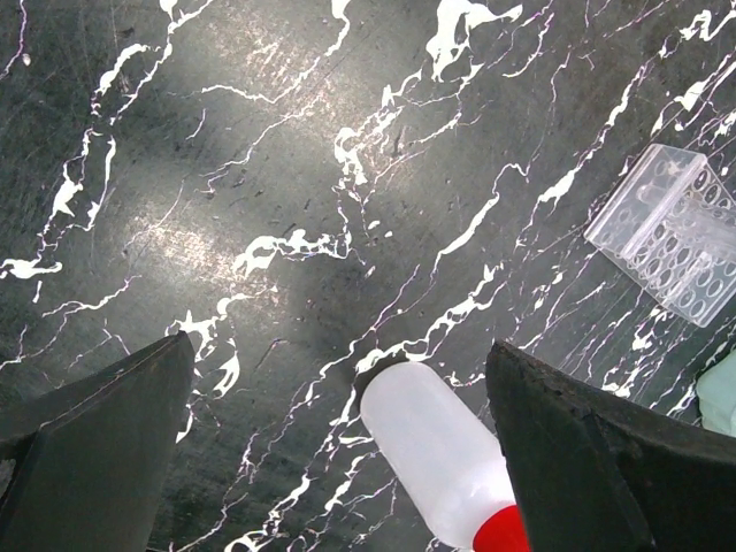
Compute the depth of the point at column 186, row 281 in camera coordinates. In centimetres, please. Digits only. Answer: 24.7
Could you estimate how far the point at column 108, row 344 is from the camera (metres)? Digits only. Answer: 0.244
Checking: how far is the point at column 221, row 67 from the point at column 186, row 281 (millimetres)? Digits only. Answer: 103
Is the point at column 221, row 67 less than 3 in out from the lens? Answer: no
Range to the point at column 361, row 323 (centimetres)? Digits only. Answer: 30.2
